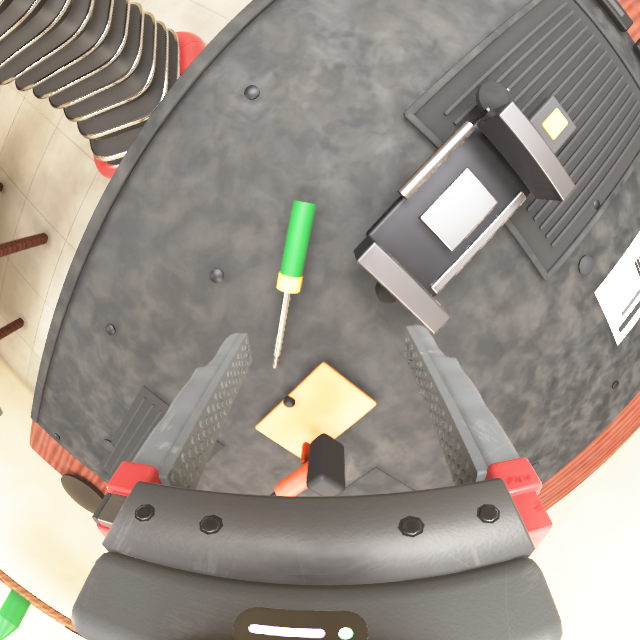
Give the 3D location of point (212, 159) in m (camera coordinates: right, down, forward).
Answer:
(-0.139, -0.208, 0.371)

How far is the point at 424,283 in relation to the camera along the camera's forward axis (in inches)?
15.37

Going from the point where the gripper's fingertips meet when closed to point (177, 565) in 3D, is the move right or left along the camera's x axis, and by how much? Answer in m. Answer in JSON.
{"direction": "left", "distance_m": 0.028}

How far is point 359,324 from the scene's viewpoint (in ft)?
1.462

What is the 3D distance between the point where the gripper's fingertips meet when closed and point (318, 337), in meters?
0.288

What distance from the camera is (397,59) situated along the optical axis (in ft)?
1.027

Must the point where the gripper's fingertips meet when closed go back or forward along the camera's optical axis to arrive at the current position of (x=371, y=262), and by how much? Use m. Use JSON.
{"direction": "forward", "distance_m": 0.146}

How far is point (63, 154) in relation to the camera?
1.025 metres

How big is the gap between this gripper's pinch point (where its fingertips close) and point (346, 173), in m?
0.284

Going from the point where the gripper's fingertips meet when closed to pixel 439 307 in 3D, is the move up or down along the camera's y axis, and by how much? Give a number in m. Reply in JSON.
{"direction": "up", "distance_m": 0.026}

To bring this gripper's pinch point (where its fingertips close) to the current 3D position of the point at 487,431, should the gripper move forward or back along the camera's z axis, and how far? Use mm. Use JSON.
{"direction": "back", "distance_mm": 86}

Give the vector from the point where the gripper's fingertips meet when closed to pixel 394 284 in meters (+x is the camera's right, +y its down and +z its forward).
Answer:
(0.072, -0.048, 0.153)

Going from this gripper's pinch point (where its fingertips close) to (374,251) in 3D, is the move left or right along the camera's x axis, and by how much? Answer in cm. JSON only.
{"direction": "right", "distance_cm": 5.0}

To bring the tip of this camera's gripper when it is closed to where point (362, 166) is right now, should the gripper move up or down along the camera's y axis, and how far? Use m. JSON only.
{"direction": "up", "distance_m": 0.202}

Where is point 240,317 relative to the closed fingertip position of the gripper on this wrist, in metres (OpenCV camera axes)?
(-0.115, -0.016, 0.281)

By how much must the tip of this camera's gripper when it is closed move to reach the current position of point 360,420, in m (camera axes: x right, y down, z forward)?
(0.062, 0.150, 0.338)

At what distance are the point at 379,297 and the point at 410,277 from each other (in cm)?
5.3

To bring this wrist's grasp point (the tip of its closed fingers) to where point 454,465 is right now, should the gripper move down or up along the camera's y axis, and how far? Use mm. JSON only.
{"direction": "down", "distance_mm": 32}

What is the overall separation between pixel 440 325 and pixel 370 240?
118 millimetres

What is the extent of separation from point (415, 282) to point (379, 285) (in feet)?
0.169
